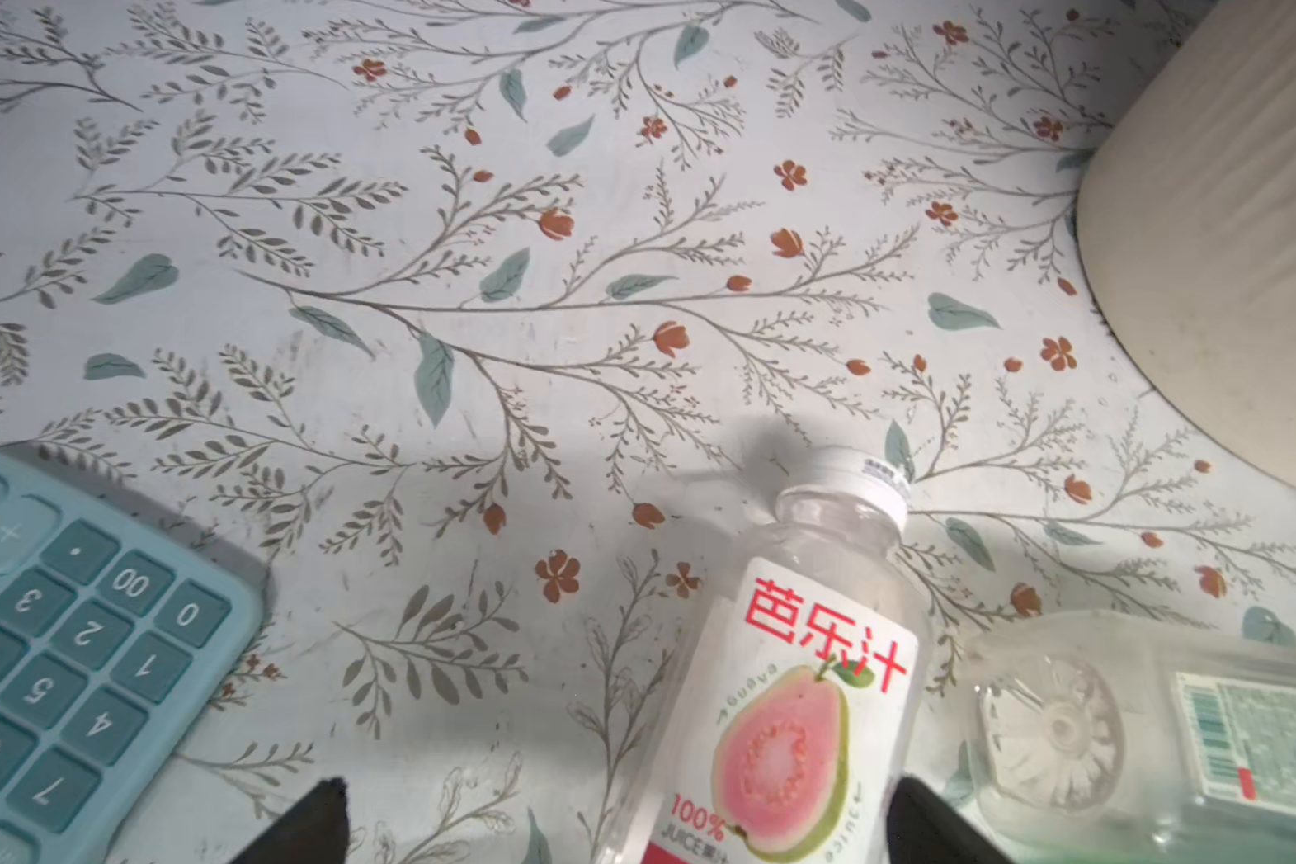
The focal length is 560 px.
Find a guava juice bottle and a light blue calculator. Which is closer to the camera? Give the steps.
Guava juice bottle: pixel (738, 861), depth ≈ 13.5 cm
Light blue calculator: pixel (34, 641), depth ≈ 16.7 cm
Compare the depths: 13.5 < 16.7
Answer: guava juice bottle
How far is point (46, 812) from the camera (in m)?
0.15
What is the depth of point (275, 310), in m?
0.23
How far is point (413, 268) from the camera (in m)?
0.24
